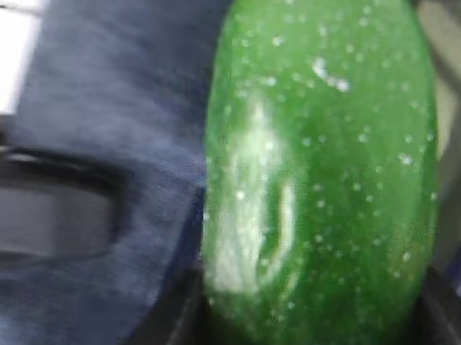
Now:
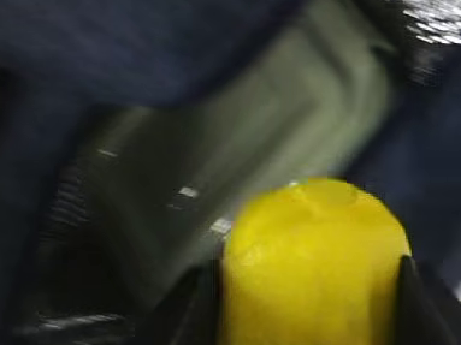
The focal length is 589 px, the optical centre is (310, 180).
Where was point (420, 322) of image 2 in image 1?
on the gripper
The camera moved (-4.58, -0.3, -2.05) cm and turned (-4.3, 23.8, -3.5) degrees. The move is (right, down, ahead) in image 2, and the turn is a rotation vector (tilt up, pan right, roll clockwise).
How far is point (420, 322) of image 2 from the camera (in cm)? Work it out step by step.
Same point in image 1: it moves with the camera, so can't triangulate
Estimated depth ≈ 9.6 cm
